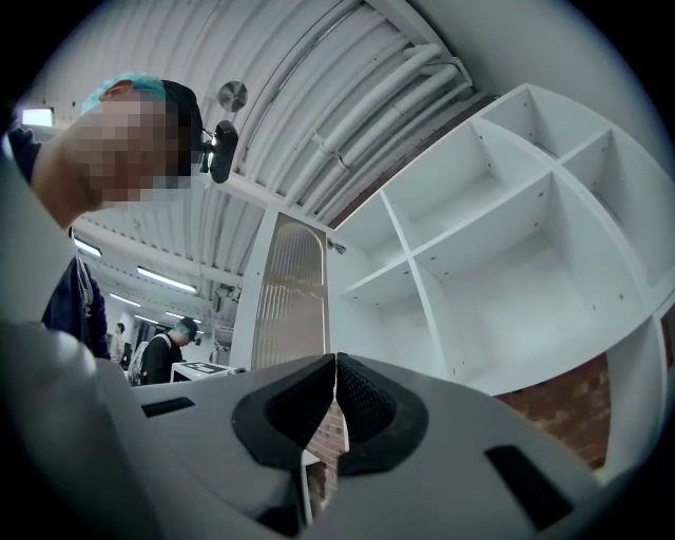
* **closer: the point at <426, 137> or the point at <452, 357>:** The point at <452, 357>.
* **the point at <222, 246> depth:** 81.9 inches.
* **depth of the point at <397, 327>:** 22.2 inches.
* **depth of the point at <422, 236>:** 23.5 inches.
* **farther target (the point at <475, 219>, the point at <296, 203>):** The point at <296, 203>.
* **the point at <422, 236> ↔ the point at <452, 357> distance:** 18.3 inches.
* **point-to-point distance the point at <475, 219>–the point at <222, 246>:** 108.0 inches.
